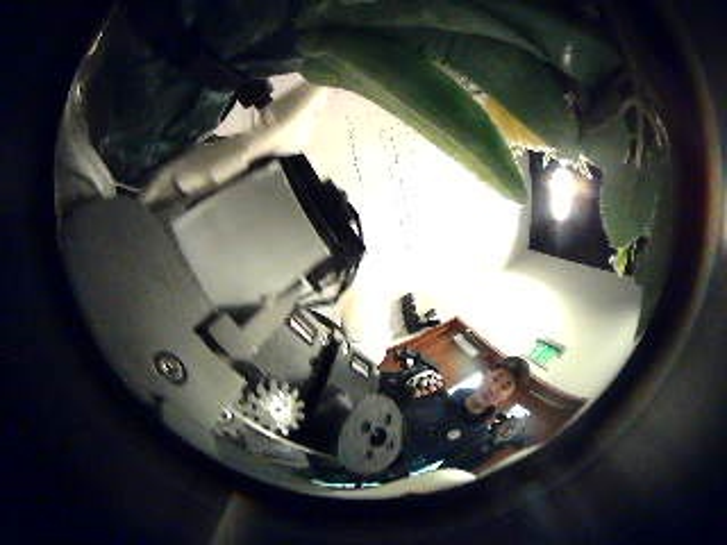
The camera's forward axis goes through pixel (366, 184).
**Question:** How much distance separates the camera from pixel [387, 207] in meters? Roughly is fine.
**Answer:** Roughly 1.12 m

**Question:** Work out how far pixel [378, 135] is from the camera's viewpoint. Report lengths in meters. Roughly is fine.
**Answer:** Roughly 1.12 m

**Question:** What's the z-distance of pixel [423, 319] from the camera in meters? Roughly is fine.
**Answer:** Roughly 1.15 m

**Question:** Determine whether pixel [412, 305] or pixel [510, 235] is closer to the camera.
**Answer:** Pixel [412, 305]

